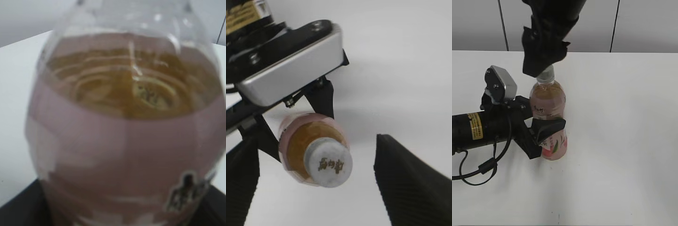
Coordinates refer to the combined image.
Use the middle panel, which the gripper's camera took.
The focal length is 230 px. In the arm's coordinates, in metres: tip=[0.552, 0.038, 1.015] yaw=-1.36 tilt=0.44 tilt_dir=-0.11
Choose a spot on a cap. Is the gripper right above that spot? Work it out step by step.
Cap: pixel (327, 164)
Spot straight below the gripper: (310, 141)
Gap right in the picture: about 0.010 m
Gap up in the picture: about -0.013 m
Picture right, in the arm's axes = (cos(yaw), sin(yaw)) = (cos(-1.36), sin(-1.36)) = (0.209, -0.978)
Picture up, in the arm's axes = (-sin(yaw), cos(yaw)) = (0.978, 0.209)
Move = gap right * picture right + gap up * picture up = 0.010 * (0.209, -0.978) + (-0.013) * (0.978, 0.209) = (-0.011, -0.012) m
New position = tip + move = (0.552, 0.038) + (-0.011, -0.012) = (0.541, 0.026) m
Distance to move = sqrt((-0.011)^2 + (-0.012)^2) = 0.016 m
Lined up (within 0.02 m)? 0.016 < 0.02, so yes
